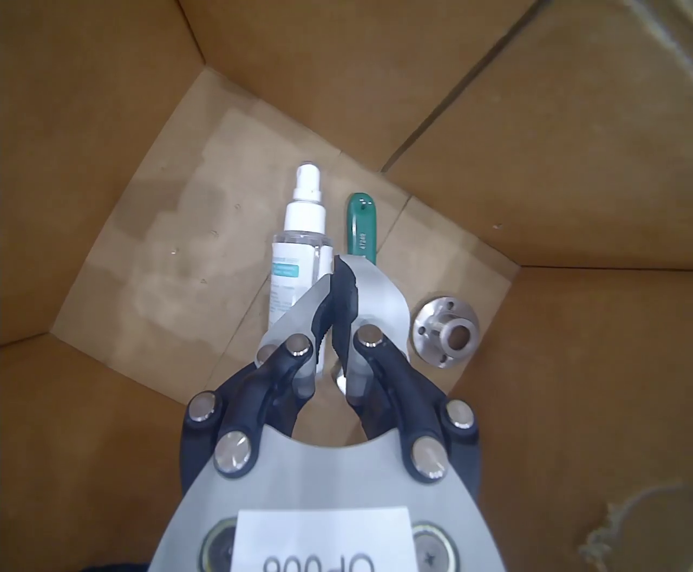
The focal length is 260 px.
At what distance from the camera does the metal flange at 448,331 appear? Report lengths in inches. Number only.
7.4
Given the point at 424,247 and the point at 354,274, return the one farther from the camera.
point at 424,247
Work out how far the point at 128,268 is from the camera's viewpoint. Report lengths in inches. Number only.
7.0
